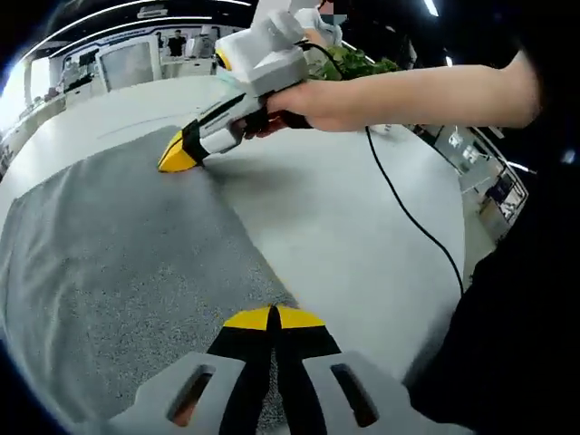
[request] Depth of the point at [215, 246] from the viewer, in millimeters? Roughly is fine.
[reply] around 138 millimeters
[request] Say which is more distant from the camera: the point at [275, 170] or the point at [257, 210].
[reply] the point at [275, 170]
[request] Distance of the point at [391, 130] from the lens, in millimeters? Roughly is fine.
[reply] around 700 millimeters
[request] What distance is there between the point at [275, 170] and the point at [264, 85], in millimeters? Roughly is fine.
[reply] around 107 millimeters
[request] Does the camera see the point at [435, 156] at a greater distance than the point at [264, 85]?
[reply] yep
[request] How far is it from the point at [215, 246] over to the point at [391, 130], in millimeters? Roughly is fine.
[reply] around 897 millimeters
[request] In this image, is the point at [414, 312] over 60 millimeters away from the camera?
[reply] yep
